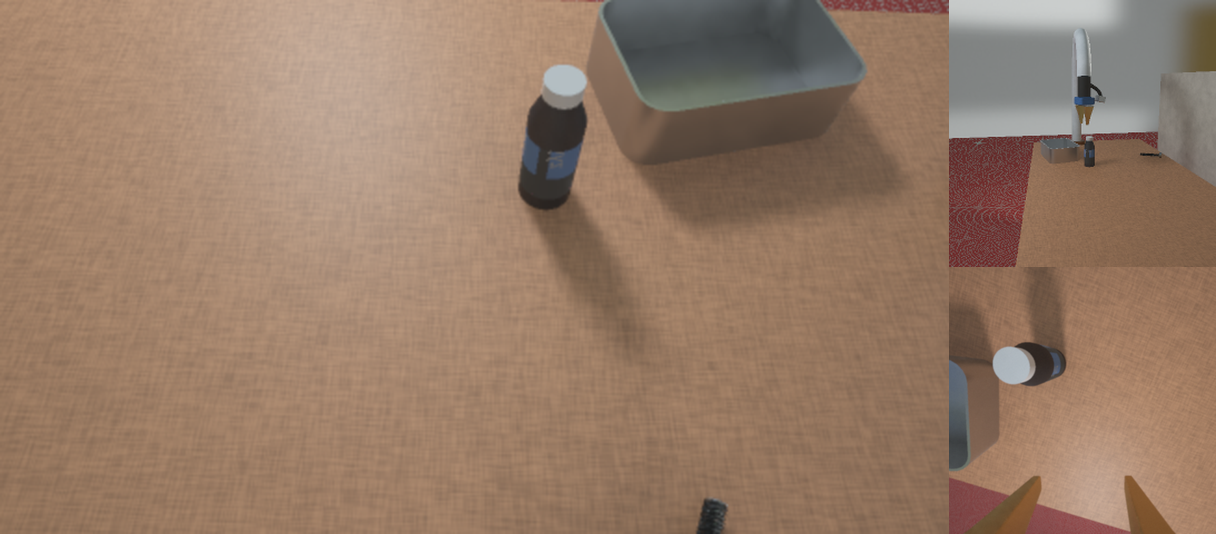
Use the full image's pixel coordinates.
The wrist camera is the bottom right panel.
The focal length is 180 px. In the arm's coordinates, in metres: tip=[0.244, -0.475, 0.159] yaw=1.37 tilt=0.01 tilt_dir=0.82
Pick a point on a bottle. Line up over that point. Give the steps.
Bottle: pixel (1028, 364)
Where the gripper would land: (1093, 400)
Offset right in the image: about -0.050 m
Offset up in the image: about 0.058 m
Image right, in the arm's axes = (cos(yaw), sin(yaw)) = (cos(1.37), sin(1.37)) = (0.199, 0.980)
Image up, in the arm's axes = (-sin(yaw), cos(yaw)) = (-0.980, 0.199)
Move = offset right * image right + offset up * image up = -0.050 * (0.199, 0.980) + 0.058 * (-0.980, 0.199) = (-0.067, -0.037) m
New position = tip + move = (0.244, -0.475) + (-0.067, -0.037) = (0.177, -0.512) m
Length of the move = sqrt((-0.067)^2 + (-0.037)^2) = 0.077 m
Lined up to begin with (within 0.02 m)? 0.077 >= 0.02, so no
